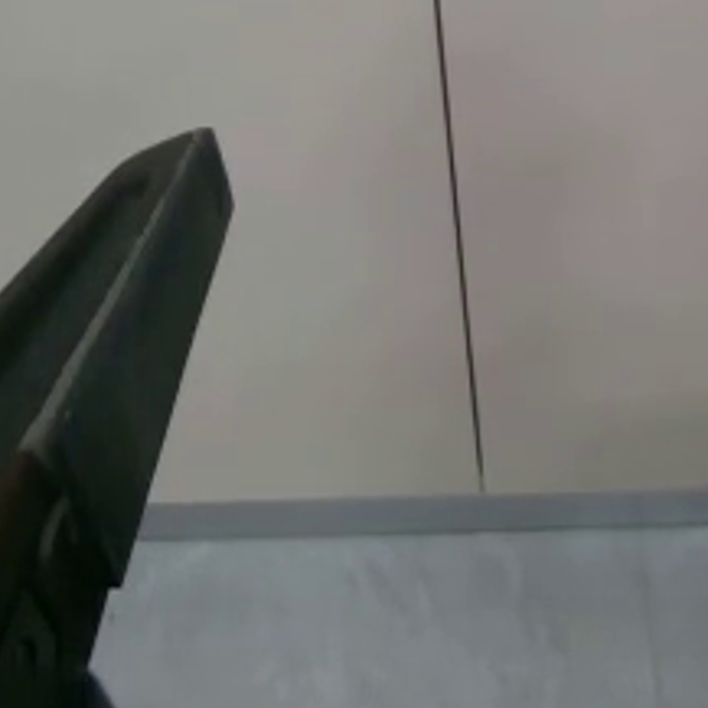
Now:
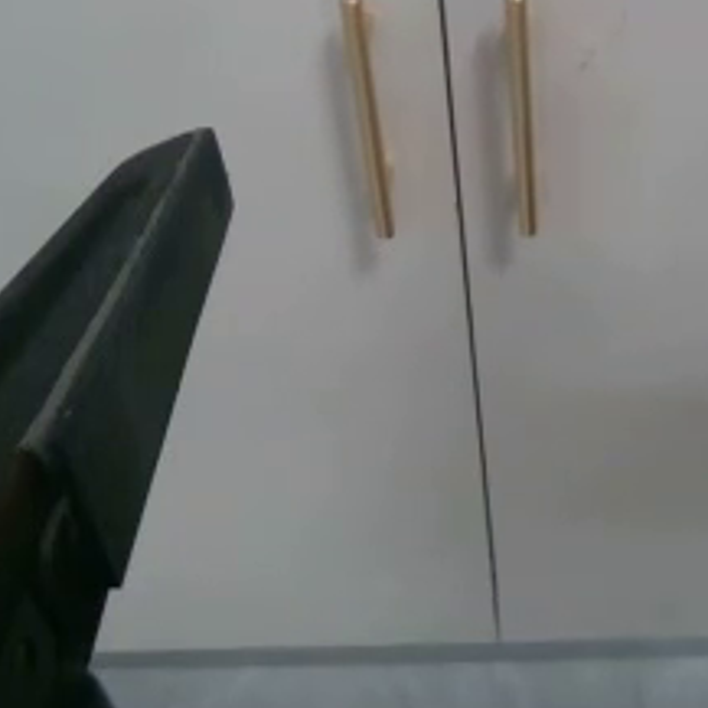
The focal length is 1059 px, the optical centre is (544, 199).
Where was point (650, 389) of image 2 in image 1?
[654, 152]
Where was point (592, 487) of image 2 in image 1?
[586, 288]
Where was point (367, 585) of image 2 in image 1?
[328, 420]
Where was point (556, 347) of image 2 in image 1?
[543, 91]
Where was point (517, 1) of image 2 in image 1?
out of view
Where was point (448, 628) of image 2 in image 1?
[423, 478]
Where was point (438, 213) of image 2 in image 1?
out of view
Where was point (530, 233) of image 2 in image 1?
out of view
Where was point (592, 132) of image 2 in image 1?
out of view
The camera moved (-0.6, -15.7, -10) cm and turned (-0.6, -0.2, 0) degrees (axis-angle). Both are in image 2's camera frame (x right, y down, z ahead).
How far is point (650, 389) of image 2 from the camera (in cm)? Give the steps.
Same point in image 1: (654, 152)
Lens distortion: small
Without the rotation = (654, 152) rotated by (0.6, 0.2, 0) degrees = (658, 141)
Shift in y = 141 - 389 = -248 px
Pixels from centre = 141 - 199 = -58 px
Depth = (focal length · move down - pixels from centre · move ahead) / shift = (1059 · (-15.7) - (-58) · (-10)) / (-248) = (-16626.3 - 580) / (-248) = -17206.3 / (-248) = 69.4 cm
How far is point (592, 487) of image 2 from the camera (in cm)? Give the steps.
Same point in image 1: (586, 288)
Lens distortion: small
Without the rotation = (586, 288) rotated by (0.6, 0.2, 0) degrees = (590, 277)
Shift in y = 277 - 487 = -210 px
Pixels from centre = 277 - 199 = 78 px
Depth = (focal length · move down - pixels from centre · move ahead) / shift = (1059 · (-15.7) - 78 · (-10)) / (-210) = (-16626.3 - (-780)) / (-210) = -15846.3 / (-210) = 75.5 cm
